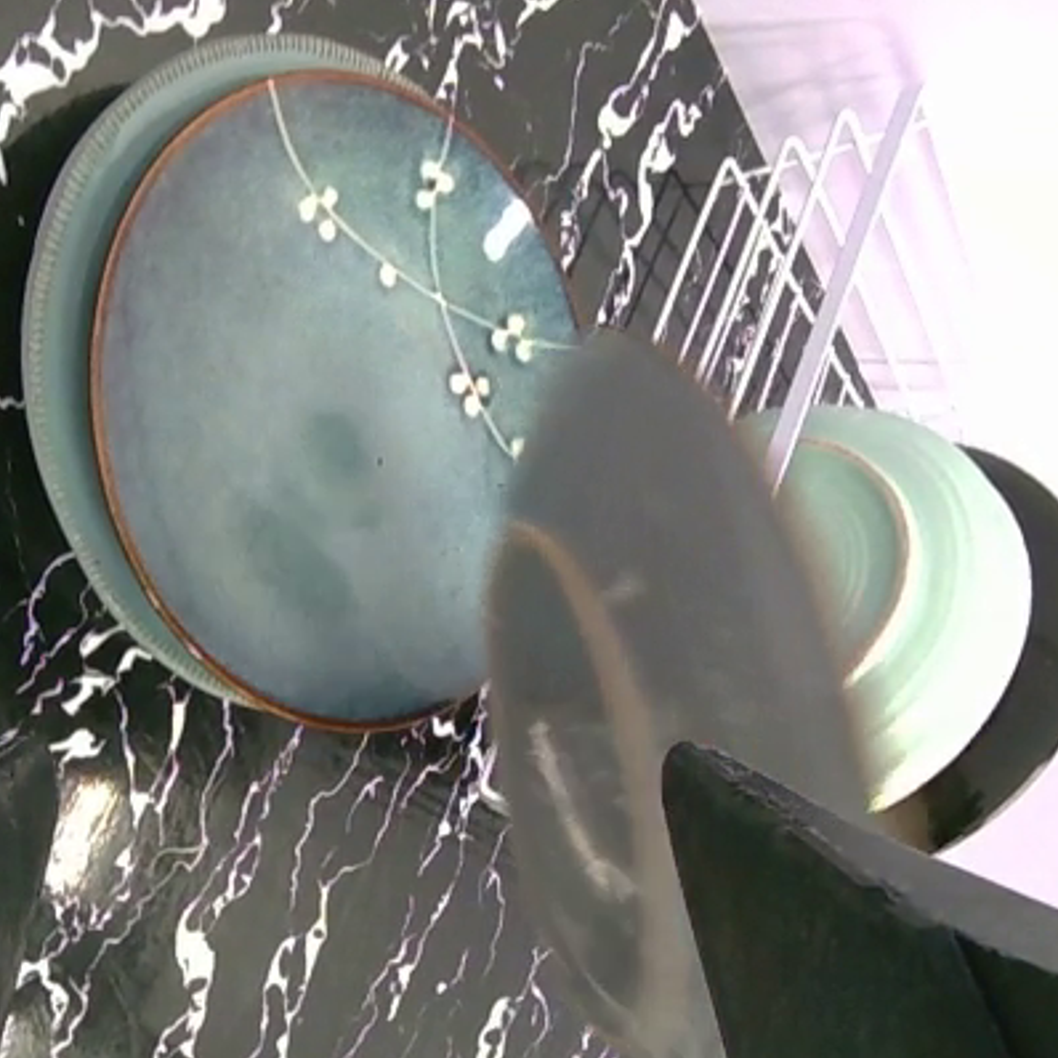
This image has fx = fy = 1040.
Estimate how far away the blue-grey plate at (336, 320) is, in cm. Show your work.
Physical span ≈ 20.3 cm
Edges: (235, 692), (398, 86)
Apparent span = √((398 − 235)² + (692 − 86)²) = 628 px
Distance from the camera = focal length × physical span / apparent span = 1040 × 20.3 / 628 = 33.6 cm
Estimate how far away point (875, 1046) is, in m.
0.09
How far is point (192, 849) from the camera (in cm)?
38.7
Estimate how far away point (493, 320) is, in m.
0.39
